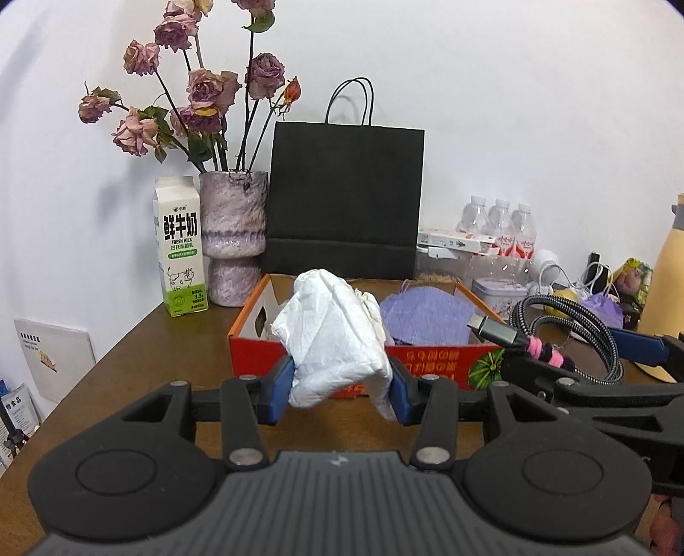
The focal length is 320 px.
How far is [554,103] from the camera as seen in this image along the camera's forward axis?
0.548m

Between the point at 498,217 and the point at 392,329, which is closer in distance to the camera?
the point at 392,329

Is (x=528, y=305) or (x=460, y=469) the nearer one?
(x=460, y=469)

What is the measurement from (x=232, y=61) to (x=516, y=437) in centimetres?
72.0

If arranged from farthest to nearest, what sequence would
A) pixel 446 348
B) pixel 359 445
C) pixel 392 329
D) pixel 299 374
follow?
pixel 392 329 → pixel 446 348 → pixel 359 445 → pixel 299 374

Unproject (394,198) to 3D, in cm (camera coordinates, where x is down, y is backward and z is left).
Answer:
(-14.2, -50.5, -8.8)

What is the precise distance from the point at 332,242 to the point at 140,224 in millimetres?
448

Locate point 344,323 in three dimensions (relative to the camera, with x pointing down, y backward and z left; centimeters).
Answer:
(1.6, -13.5, -0.2)

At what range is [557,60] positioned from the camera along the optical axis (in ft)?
1.662

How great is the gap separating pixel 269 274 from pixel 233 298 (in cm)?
9.4

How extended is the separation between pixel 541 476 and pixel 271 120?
653 mm

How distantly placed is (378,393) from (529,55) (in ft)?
2.711

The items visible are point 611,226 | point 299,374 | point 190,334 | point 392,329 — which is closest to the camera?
point 299,374

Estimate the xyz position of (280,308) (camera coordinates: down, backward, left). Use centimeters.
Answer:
(4.0, -53.3, 10.2)

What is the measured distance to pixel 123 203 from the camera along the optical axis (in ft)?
1.932

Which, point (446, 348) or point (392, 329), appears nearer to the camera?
point (446, 348)

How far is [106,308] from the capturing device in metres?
0.662

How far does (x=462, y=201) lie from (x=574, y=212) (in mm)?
334

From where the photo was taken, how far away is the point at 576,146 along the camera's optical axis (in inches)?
22.88

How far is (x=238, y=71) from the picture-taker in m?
0.521

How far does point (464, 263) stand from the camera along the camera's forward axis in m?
0.553

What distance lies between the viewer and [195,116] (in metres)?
0.369

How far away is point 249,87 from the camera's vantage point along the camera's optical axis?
1.266 ft
